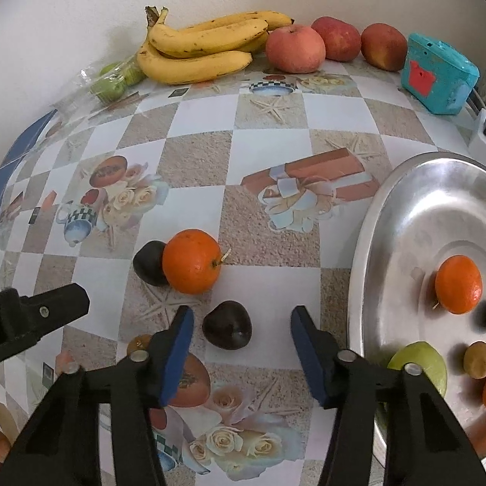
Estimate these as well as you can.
[request] Tell me the width of the dark plum in the real world. Measure in inches. Digits only.
[reply] 1.0
[request] Depth reading at the orange? Measure in inches. Digits only.
[reply] 4.7
